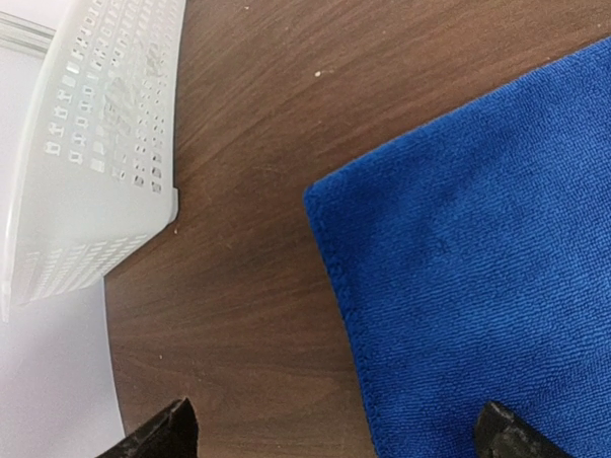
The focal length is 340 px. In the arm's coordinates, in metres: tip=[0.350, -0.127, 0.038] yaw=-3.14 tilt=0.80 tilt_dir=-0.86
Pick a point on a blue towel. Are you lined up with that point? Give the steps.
Blue towel: at (482, 241)
Spot straight below the gripper: (376, 404)
Error right in the picture ≈ 0.039 m
Error up in the picture ≈ 0.056 m
Picture right, in the arm's axes = (cos(yaw), sin(yaw)) = (cos(-3.14), sin(-3.14)) = (-1.000, -0.002)
Picture up, in the arm's axes = (-sin(yaw), cos(yaw)) = (0.002, -1.000)
Move = error right × picture right + error up × picture up = 0.039 × (-1.000, -0.002) + 0.056 × (0.002, -1.000) = (-0.039, -0.056) m
Target = tip + move = (0.350, -0.127) + (-0.039, -0.056) = (0.311, -0.183) m
Distance to move = √((-0.039)² + (-0.056)²) = 0.068 m
Lined up (within 0.02 m)? 0.068 ≥ 0.02, so no
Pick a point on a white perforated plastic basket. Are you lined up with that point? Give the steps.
White perforated plastic basket: at (93, 196)
Spot straight below the gripper: (376, 404)
Error right in the picture ≈ -0.120 m
Error up in the picture ≈ 0.085 m
Picture right, in the arm's axes = (cos(yaw), sin(yaw)) = (cos(-3.14), sin(-3.14)) = (-1.000, -0.002)
Picture up, in the arm's axes = (-sin(yaw), cos(yaw)) = (0.002, -1.000)
Move = error right × picture right + error up × picture up = -0.120 × (-1.000, -0.002) + 0.085 × (0.002, -1.000) = (0.120, -0.085) m
Target = tip + move = (0.350, -0.127) + (0.120, -0.085) = (0.470, -0.212) m
Distance to move = √(0.120² + (-0.085)²) = 0.147 m
Lined up (within 0.02 m)? 0.147 ≥ 0.02, so no
